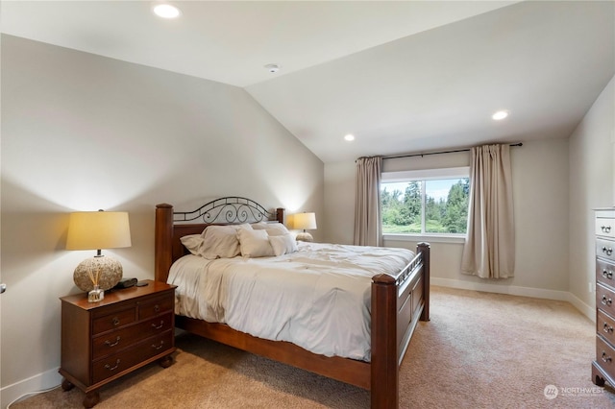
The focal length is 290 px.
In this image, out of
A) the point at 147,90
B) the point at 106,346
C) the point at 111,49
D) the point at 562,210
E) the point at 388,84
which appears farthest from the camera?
the point at 562,210

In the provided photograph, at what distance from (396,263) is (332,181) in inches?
137

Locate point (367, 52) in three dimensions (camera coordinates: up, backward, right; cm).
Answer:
(157, -295, 62)

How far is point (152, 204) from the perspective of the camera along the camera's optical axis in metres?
2.85

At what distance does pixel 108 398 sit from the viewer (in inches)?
78.6

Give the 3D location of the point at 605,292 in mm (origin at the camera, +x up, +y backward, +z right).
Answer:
(-636, -2064, 2158)

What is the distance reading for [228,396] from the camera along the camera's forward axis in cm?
203

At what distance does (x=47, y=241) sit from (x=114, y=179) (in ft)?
2.27

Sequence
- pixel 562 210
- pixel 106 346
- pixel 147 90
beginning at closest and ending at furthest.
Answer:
1. pixel 106 346
2. pixel 147 90
3. pixel 562 210

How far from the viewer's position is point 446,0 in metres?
2.11

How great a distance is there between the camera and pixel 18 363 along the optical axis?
79.4 inches

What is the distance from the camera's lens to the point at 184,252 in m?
3.00

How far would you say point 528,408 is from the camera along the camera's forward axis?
190cm

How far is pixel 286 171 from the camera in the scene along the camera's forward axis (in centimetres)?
482

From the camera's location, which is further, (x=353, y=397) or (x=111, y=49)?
(x=111, y=49)

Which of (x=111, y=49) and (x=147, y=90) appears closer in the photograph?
(x=111, y=49)

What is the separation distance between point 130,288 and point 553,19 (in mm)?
4225

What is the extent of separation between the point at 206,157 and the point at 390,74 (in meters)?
2.37

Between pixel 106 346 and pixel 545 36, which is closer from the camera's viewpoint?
pixel 106 346

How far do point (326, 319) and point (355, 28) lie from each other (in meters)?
2.32

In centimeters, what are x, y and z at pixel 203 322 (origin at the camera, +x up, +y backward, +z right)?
(-105, -255, -93)

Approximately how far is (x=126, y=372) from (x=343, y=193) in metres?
4.51

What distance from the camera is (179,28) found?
218 cm
